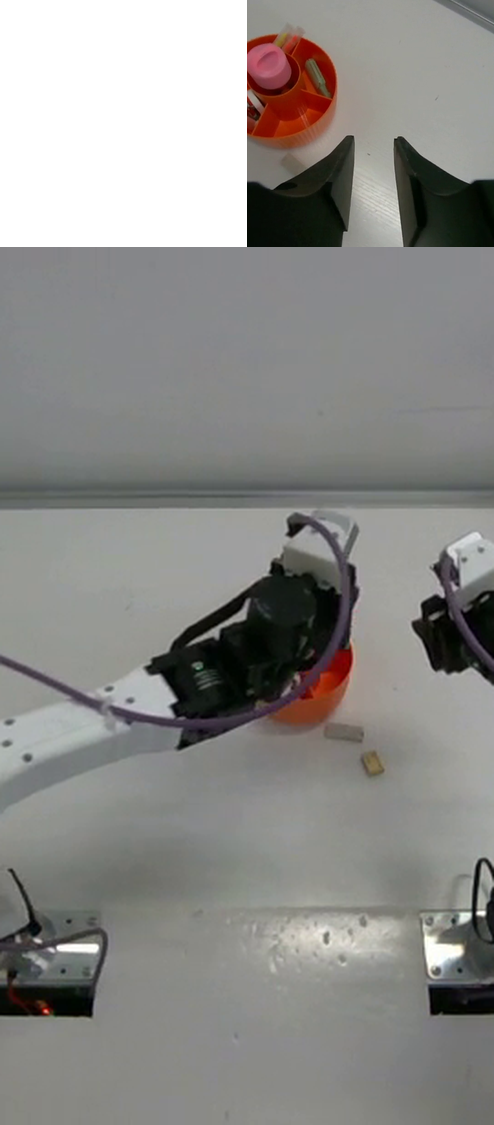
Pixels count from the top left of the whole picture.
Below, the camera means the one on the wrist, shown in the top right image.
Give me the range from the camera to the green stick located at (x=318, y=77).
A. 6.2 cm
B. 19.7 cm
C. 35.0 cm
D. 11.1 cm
C
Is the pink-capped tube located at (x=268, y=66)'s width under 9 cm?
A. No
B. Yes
B
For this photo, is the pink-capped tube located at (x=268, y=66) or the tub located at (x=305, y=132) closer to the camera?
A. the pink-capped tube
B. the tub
A
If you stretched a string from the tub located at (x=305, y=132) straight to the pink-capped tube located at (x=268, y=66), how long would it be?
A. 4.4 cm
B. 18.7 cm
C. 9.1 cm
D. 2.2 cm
C
